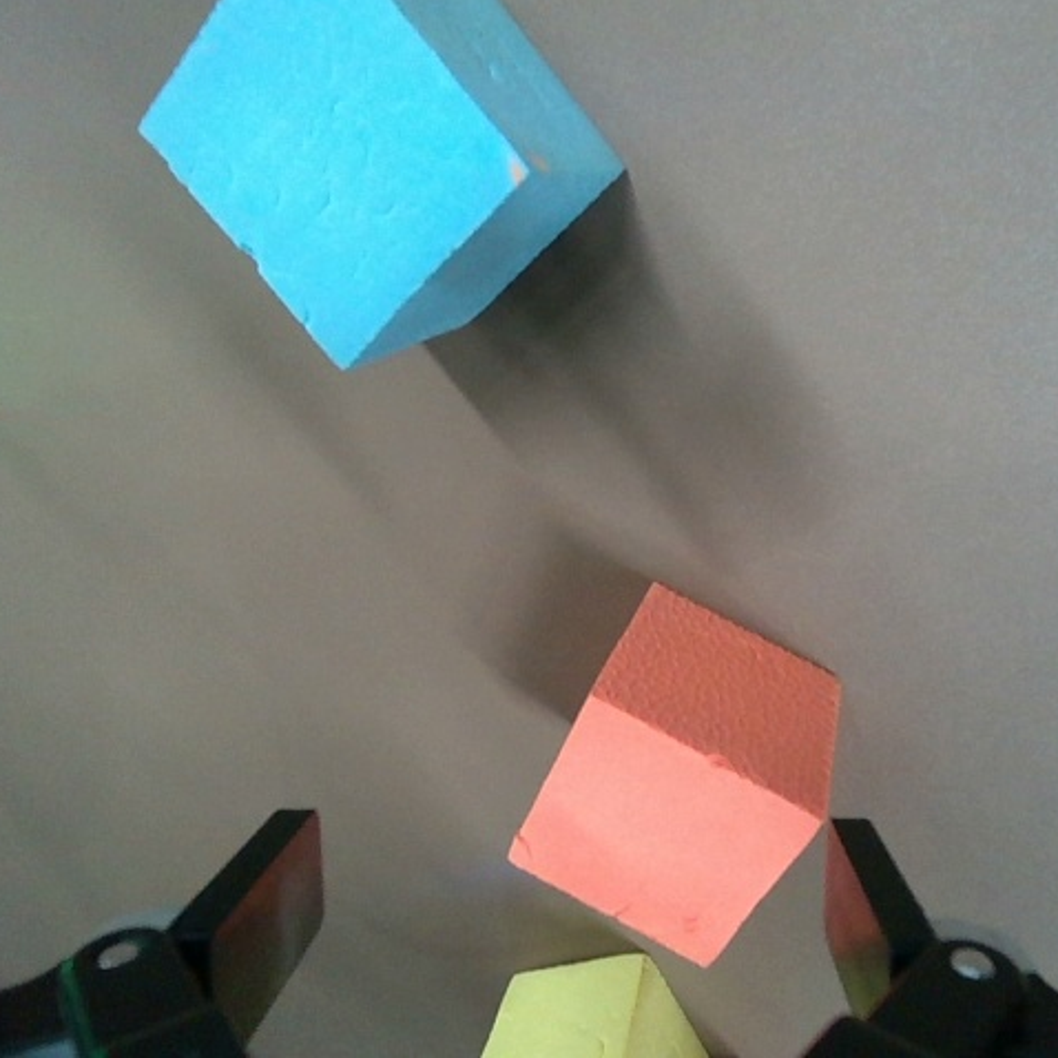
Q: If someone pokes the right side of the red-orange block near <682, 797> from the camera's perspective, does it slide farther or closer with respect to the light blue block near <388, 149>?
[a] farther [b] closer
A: b
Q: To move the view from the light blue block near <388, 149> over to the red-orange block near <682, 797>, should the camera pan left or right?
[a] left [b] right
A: b
